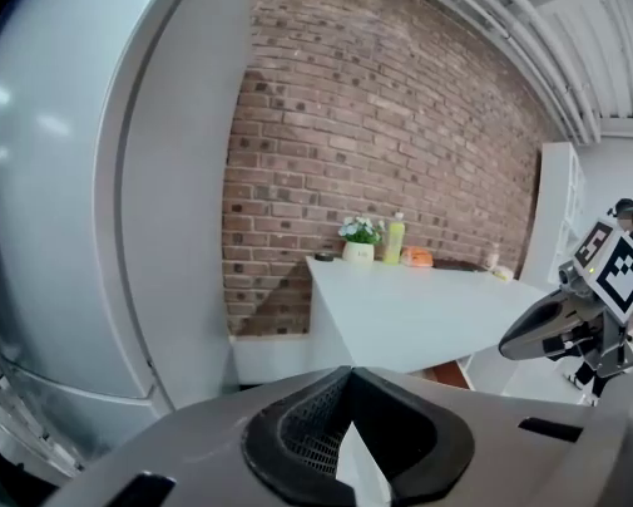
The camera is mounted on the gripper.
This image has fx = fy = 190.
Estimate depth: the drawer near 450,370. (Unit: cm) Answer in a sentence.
The camera sees the drawer near 450,370 at a depth of 35.4 cm.
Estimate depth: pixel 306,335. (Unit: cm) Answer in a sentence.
The camera sees pixel 306,335 at a depth of 85.6 cm.
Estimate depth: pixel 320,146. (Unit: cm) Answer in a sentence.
The camera sees pixel 320,146 at a depth of 69.9 cm.
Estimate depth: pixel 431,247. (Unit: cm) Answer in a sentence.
The camera sees pixel 431,247 at a depth of 88.5 cm.
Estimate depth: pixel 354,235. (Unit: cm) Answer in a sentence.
The camera sees pixel 354,235 at a depth of 70.6 cm.
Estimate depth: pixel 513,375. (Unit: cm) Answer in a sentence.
The camera sees pixel 513,375 at a depth of 36.8 cm.
